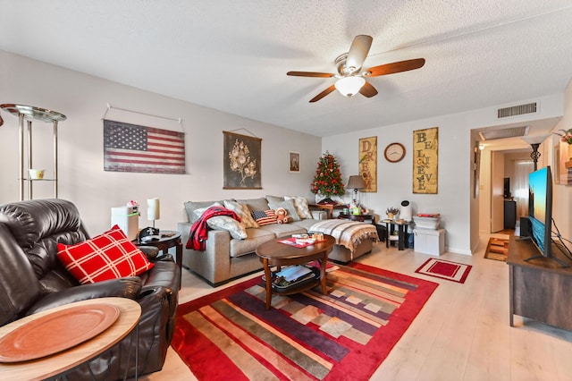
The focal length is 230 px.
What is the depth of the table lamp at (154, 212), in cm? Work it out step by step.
Edge pixels: (153, 198), (153, 227)
Actual span ≈ 32.8 cm
Span in the image = 227 − 198 = 29 px
Depth = focal length × actual span / span in the image = 230 × 32.8 / 29 = 260.1 cm
